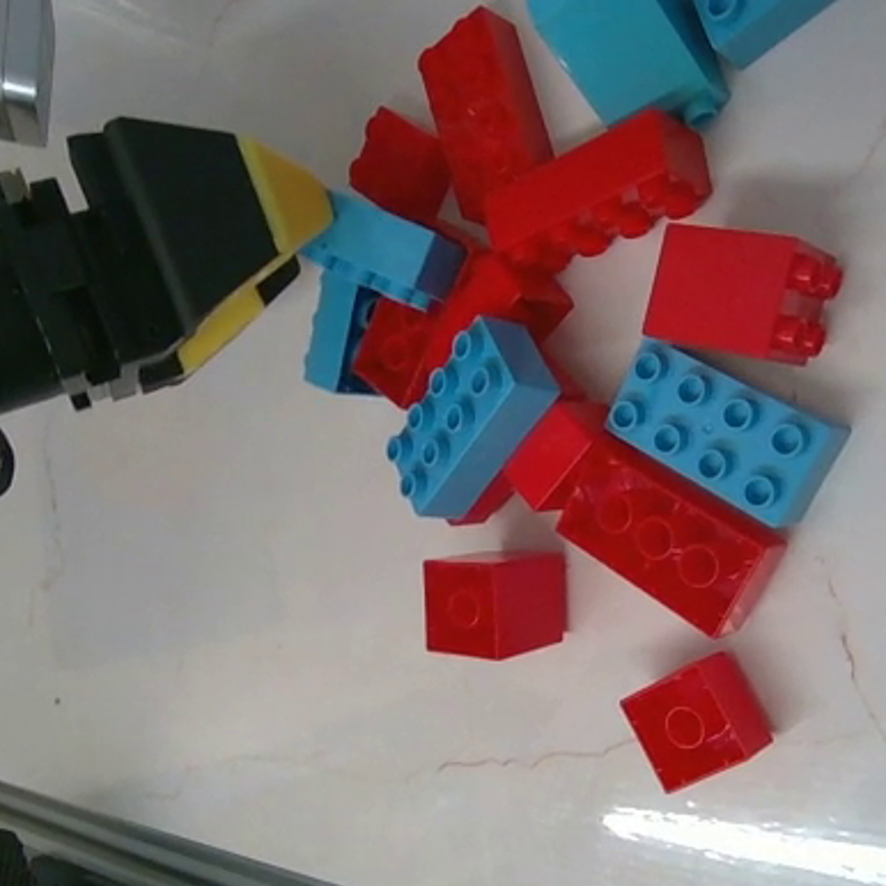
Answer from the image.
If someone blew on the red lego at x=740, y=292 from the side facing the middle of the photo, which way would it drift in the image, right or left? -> right
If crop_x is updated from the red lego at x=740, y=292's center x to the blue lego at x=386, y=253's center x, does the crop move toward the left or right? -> left
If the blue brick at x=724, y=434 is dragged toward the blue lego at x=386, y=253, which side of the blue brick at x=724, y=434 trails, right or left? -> right
